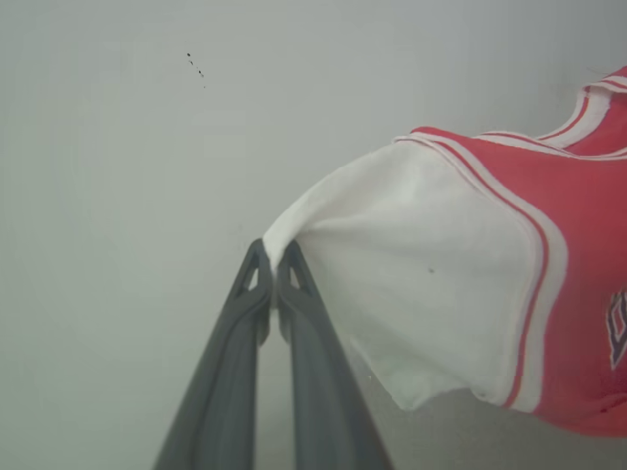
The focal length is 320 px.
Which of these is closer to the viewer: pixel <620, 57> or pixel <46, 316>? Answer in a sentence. It looks like pixel <46, 316> is nearer.
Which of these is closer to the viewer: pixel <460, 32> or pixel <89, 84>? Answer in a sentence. It looks like pixel <89, 84> is nearer.
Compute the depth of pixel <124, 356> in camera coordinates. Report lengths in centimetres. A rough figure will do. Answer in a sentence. I'd estimate 52 cm.
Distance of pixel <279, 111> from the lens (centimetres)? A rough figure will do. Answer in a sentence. The depth is 48 cm.
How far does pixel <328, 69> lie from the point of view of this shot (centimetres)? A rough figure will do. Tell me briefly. Depth: 49 cm.
